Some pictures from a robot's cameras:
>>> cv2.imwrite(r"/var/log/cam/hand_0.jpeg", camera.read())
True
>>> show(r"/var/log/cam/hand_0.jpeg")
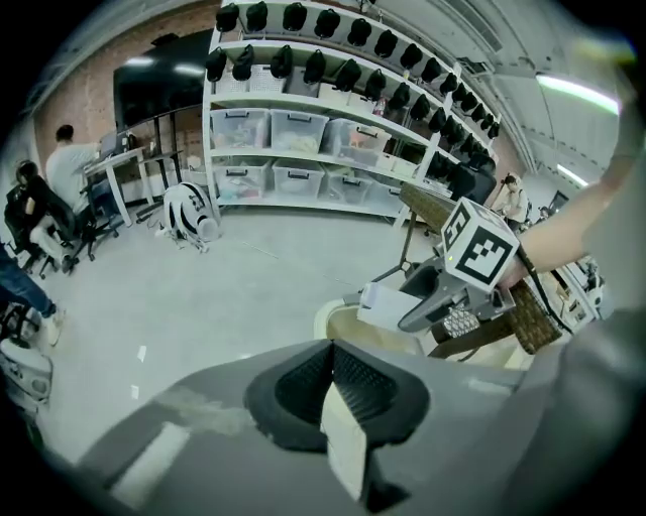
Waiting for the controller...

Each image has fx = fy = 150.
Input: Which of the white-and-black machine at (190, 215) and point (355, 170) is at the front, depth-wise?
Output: Out of the white-and-black machine at (190, 215) and point (355, 170), closest to the camera is the white-and-black machine at (190, 215).
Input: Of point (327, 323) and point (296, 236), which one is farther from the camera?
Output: Out of point (296, 236) and point (327, 323), the one further from the camera is point (296, 236).
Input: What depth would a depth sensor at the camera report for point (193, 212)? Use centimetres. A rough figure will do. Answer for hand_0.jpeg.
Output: In camera coordinates, point (193, 212) has a depth of 82 cm.
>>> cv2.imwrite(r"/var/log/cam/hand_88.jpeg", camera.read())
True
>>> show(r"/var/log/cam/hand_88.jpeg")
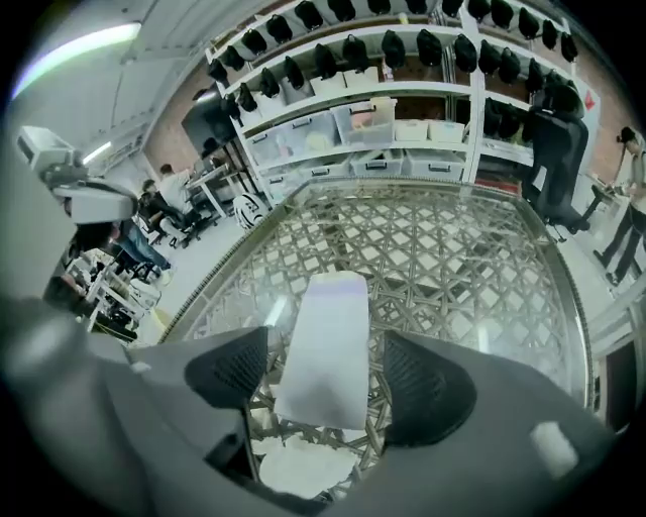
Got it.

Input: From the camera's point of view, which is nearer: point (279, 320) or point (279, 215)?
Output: In the comparison between point (279, 320) and point (279, 215), the closer to the camera is point (279, 320).
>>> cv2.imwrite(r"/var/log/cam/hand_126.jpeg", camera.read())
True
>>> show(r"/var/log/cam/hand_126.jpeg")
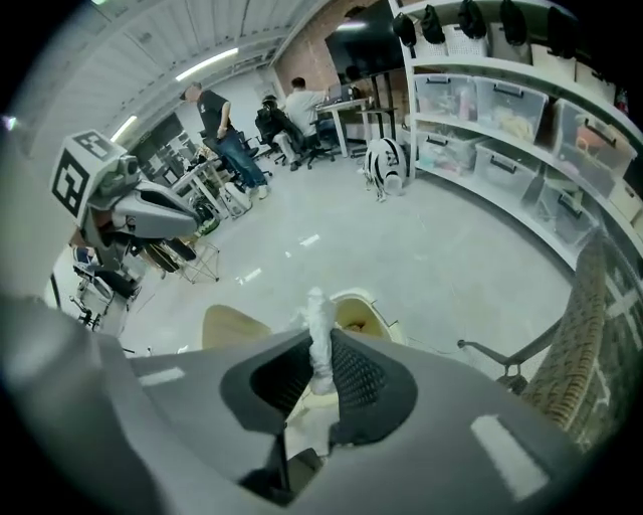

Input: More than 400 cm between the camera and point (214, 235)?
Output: no
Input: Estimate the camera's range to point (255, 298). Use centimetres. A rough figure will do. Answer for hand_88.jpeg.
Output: The camera sees point (255, 298) at a depth of 21 cm.
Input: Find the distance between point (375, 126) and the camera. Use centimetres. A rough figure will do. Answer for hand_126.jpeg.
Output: From where the picture was taken, point (375, 126) is about 175 cm away.
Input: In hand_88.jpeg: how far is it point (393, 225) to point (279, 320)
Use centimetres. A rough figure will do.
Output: Point (393, 225) and point (279, 320) sit about 23 cm from each other.
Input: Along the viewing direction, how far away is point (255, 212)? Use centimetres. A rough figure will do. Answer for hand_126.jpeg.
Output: Point (255, 212) is at a depth of 166 cm.
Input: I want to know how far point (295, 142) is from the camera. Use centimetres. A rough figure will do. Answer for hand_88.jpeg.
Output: The depth of point (295, 142) is 110 cm.
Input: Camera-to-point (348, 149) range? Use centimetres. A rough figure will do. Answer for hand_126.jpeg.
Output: Point (348, 149) has a depth from the camera of 209 cm.
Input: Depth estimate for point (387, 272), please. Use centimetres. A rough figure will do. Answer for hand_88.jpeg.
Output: Point (387, 272) is at a depth of 20 cm.
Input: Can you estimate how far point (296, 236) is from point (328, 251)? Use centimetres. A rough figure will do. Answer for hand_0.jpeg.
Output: Point (296, 236) lies at a distance from point (328, 251) of about 30 cm.
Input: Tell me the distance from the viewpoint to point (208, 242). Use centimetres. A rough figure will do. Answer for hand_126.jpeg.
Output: The camera is separated from point (208, 242) by 160 cm.
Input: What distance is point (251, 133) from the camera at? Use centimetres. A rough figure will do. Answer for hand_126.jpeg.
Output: The distance between the lens and point (251, 133) is 335 cm.
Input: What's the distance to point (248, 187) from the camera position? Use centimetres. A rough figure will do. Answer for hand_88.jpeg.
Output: Looking through the camera, point (248, 187) is about 214 cm away.
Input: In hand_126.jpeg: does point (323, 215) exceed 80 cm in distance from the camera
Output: yes
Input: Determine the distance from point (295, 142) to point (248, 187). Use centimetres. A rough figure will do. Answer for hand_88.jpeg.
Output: Measured in 3D, the distance from point (295, 142) to point (248, 187) is 144 cm.
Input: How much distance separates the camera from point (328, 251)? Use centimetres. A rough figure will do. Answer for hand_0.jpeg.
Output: The camera is separated from point (328, 251) by 115 cm.
